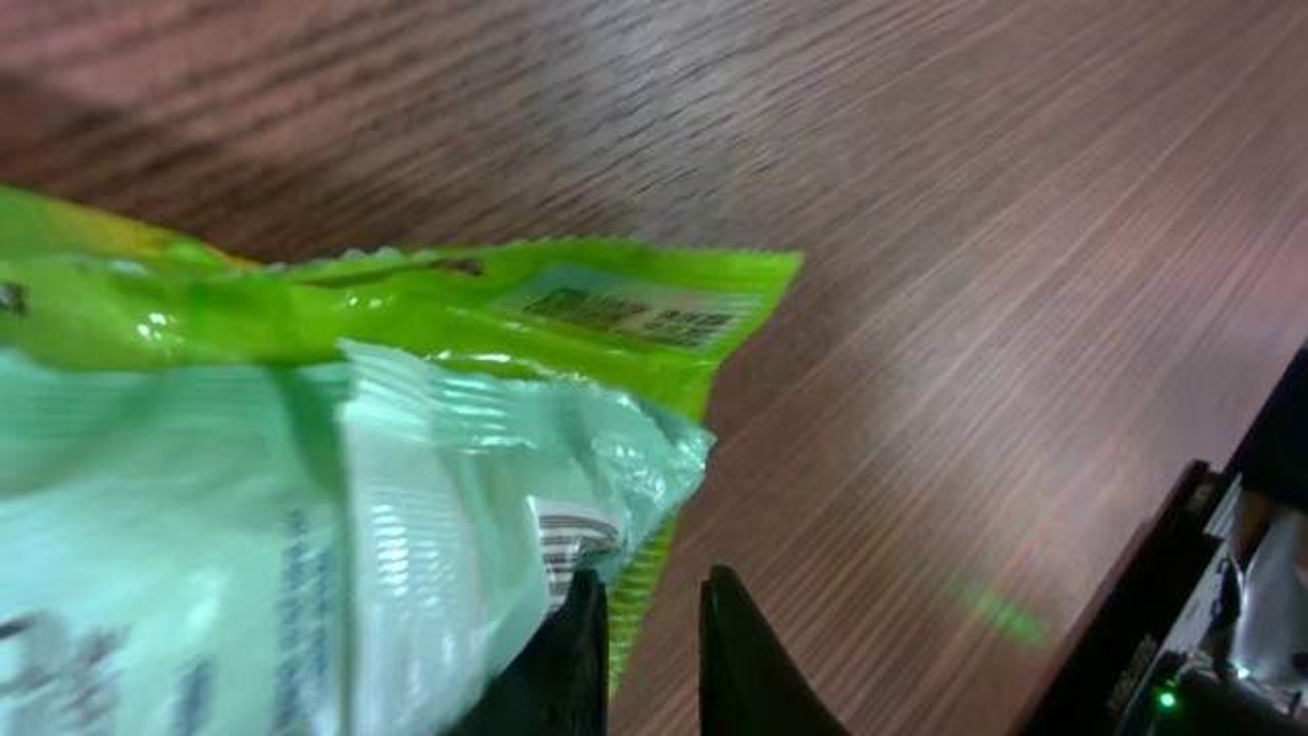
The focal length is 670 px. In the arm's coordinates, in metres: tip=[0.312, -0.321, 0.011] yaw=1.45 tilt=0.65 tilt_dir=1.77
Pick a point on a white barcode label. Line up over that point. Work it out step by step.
White barcode label: at (610, 295)
Going straight down, the gripper lands at: (567, 534)
Offset right in the image ≈ 0.003 m
Offset up in the image ≈ 0.043 m
Image right, in the arm's axes = (cos(yaw), sin(yaw)) = (cos(1.45), sin(1.45)) = (0.121, 0.993)
Image up, in the arm's axes = (-sin(yaw), cos(yaw)) = (-0.993, 0.121)
Move = offset right × image right + offset up × image up = 0.003 × (0.121, 0.993) + 0.043 × (-0.993, 0.121) = (-0.042, 0.008) m
New position = tip + move = (0.312, -0.321) + (-0.042, 0.008) = (0.270, -0.313) m
Distance to move = √((-0.042)² + 0.008²) = 0.043 m
Lined up before the move (within 0.02 m)? 0.043 ≥ 0.02, so no
